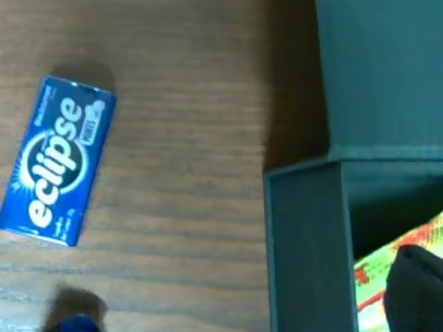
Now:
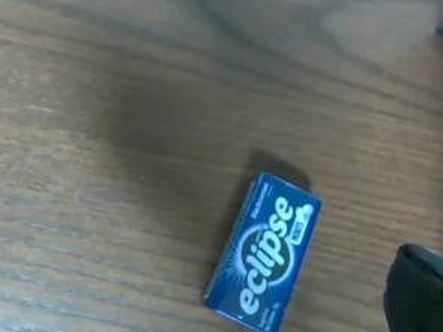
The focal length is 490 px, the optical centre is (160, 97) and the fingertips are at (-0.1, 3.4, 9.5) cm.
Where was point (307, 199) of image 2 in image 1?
[97, 95]
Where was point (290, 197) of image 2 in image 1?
[77, 96]
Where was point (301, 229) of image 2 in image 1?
[92, 127]
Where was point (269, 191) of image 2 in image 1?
[52, 94]
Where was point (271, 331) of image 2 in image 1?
[69, 239]
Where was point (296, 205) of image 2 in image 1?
[85, 103]
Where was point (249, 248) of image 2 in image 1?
[34, 158]
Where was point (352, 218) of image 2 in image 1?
[165, 108]
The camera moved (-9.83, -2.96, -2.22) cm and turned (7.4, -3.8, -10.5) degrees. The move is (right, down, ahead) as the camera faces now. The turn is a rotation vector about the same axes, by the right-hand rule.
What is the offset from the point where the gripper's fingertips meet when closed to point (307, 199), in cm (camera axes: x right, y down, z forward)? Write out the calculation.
In image 1: (97, 95)
Lens distortion: small
Without the rotation = (97, 95) rotated by (-7.4, 3.8, 10.5) degrees = (125, 150)
Disparity in x = 125 - 307 = -182 px
Pixels from centre = 125 - 160 = -35 px
Depth = (focal length * move right - pixels from centre * move ahead) / disparity = (490 * (-9.83) - (-35) * (-2.22)) / (-182) = (-4816.7 - 77.7) / (-182) = -4894.4 / (-182) = 26.9 cm
Right of the camera = (x - centre x) * depth / focal length = (307 - 160) * 26.9 / 490 = 8.1 cm
Down from the camera = (y - centre y) * depth / focal length = (199 - 97) * 26.9 / 490 = 5.6 cm
From the fingertips = (right, down, depth) - fingertips = (8.1, 5.6, 26.9) - (-0.1, 3.4, 9.5) = (8.2, 2.2, 17.4) cm
If I closed now, would that point be between the fingertips? no
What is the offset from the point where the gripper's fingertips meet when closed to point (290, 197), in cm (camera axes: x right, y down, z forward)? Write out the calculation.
In image 1: (77, 96)
Lens distortion: small
Without the rotation = (77, 96) rotated by (-7.4, 3.8, 10.5) degrees = (105, 147)
Disparity in x = 105 - 290 = -185 px
Pixels from centre = 105 - 160 = -55 px
Depth = (focal length * move right - pixels from centre * move ahead) / disparity = (490 * (-9.83) - (-55) * (-2.22)) / (-185) = (-4816.7 - 122.1) / (-185) = -4938.8 / (-185) = 26.7 cm
Right of the camera = (x - centre x) * depth / focal length = (290 - 160) * 26.7 / 490 = 7.1 cm
Down from the camera = (y - centre y) * depth / focal length = (197 - 97) * 26.7 / 490 = 5.4 cm
From the fingertips = (right, down, depth) - fingertips = (7.1, 5.4, 26.7) - (-0.1, 3.4, 9.5) = (7.2, 2.0, 17.2) cm
If I closed now, would that point be between the fingertips? no
